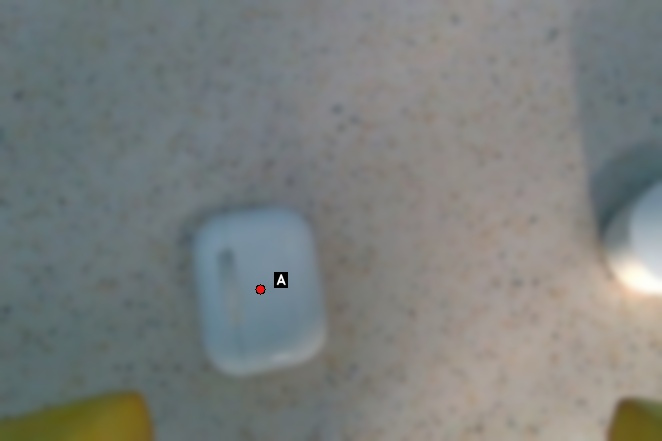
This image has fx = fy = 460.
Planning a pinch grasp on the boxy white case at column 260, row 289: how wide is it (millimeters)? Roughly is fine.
43 mm
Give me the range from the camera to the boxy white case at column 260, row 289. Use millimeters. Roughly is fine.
159 mm
